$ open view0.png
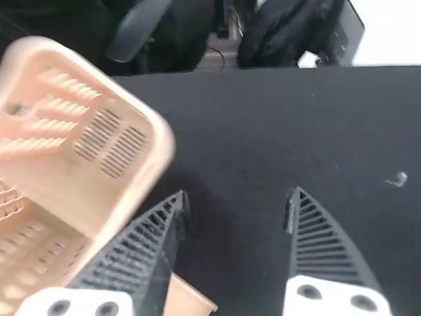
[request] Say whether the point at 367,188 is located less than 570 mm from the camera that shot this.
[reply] Yes
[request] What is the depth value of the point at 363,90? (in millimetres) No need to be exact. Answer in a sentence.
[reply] The distance from the camera to the point at 363,90 is 356 mm.
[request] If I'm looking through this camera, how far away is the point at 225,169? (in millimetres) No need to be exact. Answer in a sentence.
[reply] Along the camera's viewing axis, the point at 225,169 is 315 mm out.
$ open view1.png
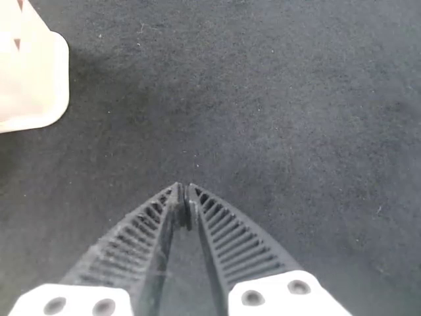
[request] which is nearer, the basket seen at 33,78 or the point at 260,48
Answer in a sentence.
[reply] Between the point at 260,48 and the basket seen at 33,78, the nearer to the camera turns out to be the basket seen at 33,78.
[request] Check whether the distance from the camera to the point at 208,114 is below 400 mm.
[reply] Yes
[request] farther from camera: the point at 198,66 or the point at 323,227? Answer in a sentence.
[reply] In this photo, of the point at 198,66 and the point at 323,227, the more distant one is the point at 198,66.
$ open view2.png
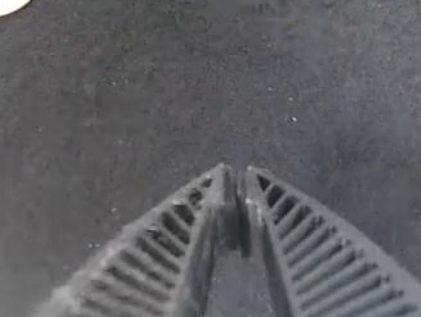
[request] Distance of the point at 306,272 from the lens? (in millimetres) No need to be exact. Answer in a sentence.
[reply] From the viewpoint of this photo, the point at 306,272 is 99 mm away.
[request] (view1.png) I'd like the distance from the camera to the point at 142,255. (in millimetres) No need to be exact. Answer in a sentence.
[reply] The point at 142,255 is at a depth of 93 mm.
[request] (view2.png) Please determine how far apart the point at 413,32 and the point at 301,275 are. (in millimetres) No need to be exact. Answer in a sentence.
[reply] The direct distance between the point at 413,32 and the point at 301,275 works out to 103 mm.
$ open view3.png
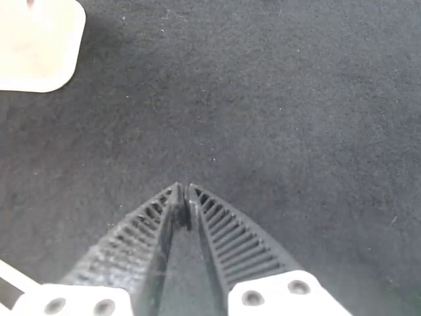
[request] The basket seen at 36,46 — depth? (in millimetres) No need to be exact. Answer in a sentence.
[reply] The basket seen at 36,46 has a depth from the camera of 187 mm.
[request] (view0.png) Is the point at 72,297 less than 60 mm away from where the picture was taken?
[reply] No
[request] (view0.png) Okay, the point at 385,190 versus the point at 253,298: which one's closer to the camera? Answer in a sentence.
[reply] Depth-wise, of the point at 385,190 and the point at 253,298, the nearer is the point at 253,298.
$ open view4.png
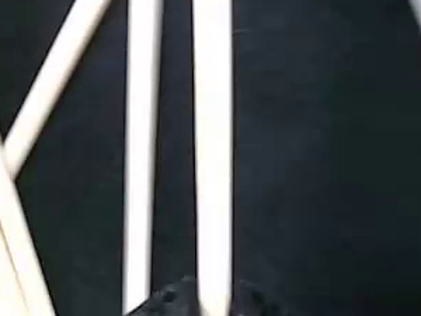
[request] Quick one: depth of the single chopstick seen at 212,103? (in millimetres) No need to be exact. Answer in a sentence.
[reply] The single chopstick seen at 212,103 lies at roughly 158 mm from the camera.
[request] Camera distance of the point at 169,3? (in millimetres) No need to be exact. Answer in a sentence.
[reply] The point at 169,3 is at a depth of 158 mm.
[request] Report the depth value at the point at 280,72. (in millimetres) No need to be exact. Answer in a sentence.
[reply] Judging by eye, the point at 280,72 is 160 mm from the camera.
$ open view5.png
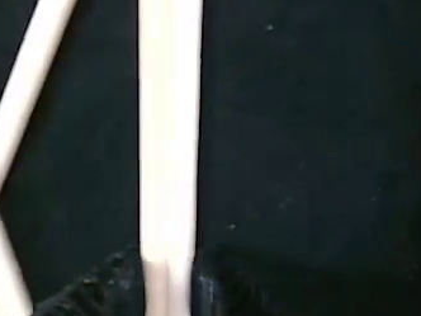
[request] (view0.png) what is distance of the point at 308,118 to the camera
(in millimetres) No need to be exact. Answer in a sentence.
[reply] Along the camera's viewing axis, the point at 308,118 is 341 mm out.
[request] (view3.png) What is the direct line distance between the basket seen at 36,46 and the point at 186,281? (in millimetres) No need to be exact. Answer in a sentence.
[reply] The distance separating the basket seen at 36,46 and the point at 186,281 is roughly 167 mm.
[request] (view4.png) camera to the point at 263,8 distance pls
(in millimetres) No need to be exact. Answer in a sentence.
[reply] The point at 263,8 is at a depth of 157 mm.
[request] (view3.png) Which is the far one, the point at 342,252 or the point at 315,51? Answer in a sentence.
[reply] Between the point at 342,252 and the point at 315,51, the more distant from the lens is the point at 315,51.
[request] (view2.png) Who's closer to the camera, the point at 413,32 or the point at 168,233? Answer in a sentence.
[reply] In the depth comparison of the point at 413,32 and the point at 168,233, the closer one is the point at 168,233.
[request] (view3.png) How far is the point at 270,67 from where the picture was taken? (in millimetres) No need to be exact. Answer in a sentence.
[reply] The point at 270,67 lies at roughly 188 mm from the camera.
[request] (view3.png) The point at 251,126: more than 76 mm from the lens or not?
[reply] Yes
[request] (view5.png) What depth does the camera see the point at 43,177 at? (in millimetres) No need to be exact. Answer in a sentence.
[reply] The image puts the point at 43,177 at a depth of 116 mm.
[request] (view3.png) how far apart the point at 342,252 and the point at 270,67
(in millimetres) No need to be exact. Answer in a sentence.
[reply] The distance from the point at 342,252 to the point at 270,67 is 114 mm.
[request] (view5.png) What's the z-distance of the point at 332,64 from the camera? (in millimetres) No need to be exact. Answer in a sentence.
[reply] In camera coordinates, the point at 332,64 has a depth of 111 mm.
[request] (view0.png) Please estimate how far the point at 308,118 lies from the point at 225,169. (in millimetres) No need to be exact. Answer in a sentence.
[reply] Measured point to point, the point at 308,118 and the point at 225,169 are 114 mm apart.
